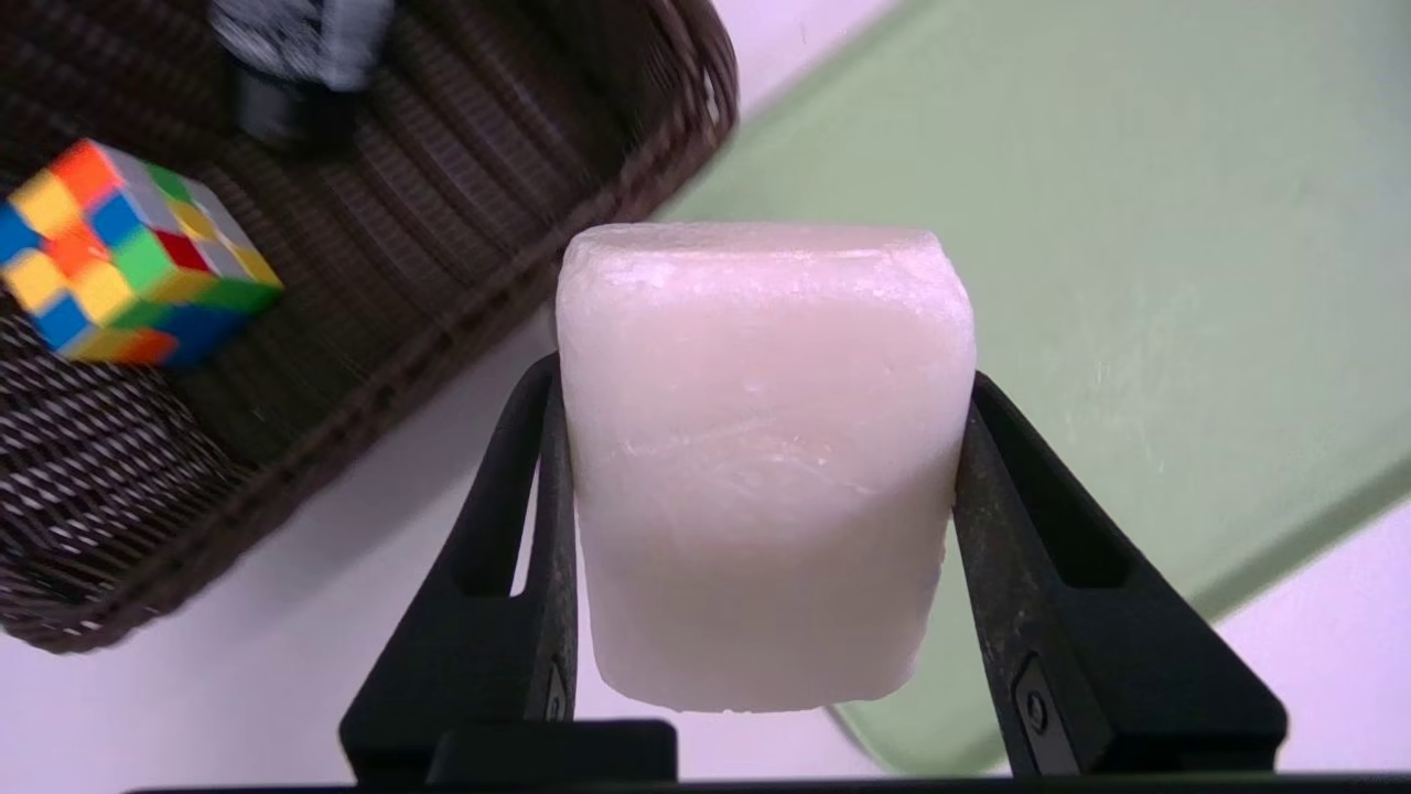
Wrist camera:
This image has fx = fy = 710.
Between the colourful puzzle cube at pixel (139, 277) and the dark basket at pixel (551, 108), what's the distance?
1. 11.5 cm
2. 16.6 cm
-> 2. 16.6 cm
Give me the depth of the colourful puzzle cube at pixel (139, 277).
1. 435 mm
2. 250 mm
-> 2. 250 mm
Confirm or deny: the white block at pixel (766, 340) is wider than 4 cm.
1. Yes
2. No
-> 1. Yes
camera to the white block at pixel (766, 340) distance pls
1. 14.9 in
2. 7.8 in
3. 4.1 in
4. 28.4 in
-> 3. 4.1 in
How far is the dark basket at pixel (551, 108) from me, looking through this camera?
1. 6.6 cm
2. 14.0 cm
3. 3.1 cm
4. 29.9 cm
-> 4. 29.9 cm
